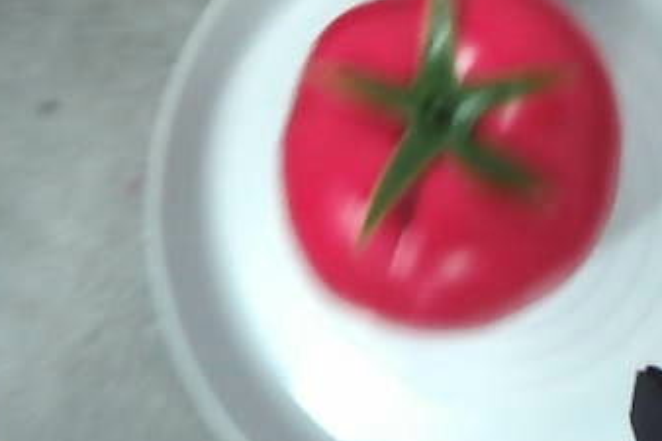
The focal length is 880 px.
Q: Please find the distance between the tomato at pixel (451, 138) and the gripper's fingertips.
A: 7.1 cm
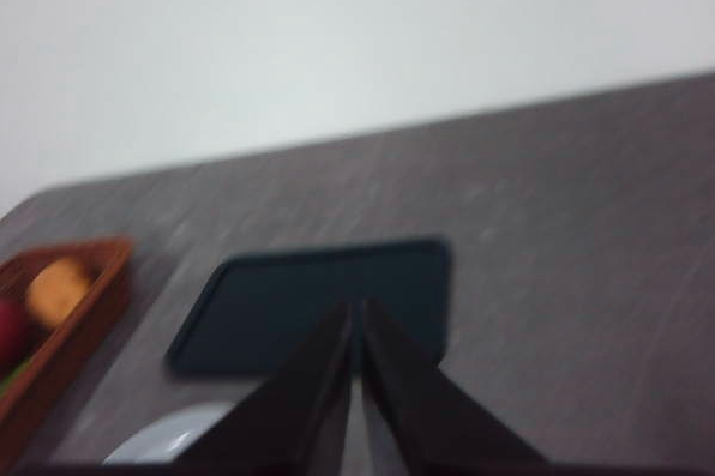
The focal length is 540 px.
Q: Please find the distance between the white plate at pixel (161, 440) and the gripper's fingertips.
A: 38.6 cm
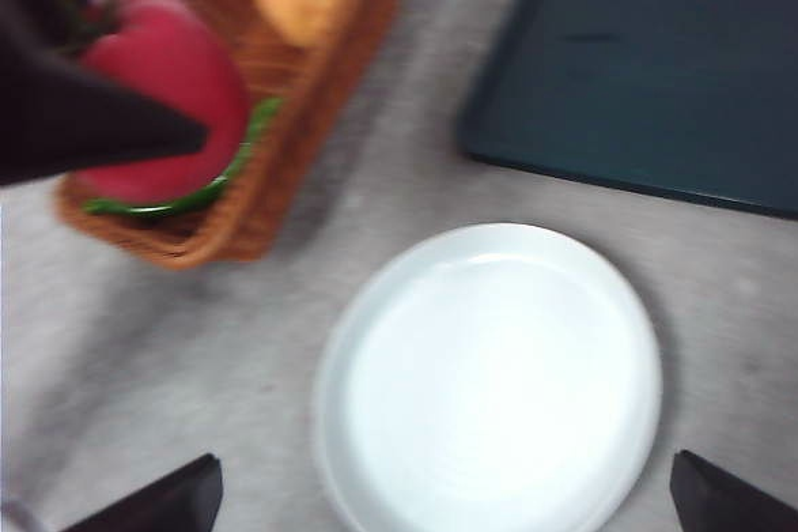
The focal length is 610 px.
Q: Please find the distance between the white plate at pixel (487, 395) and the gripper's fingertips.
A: 20.2 cm
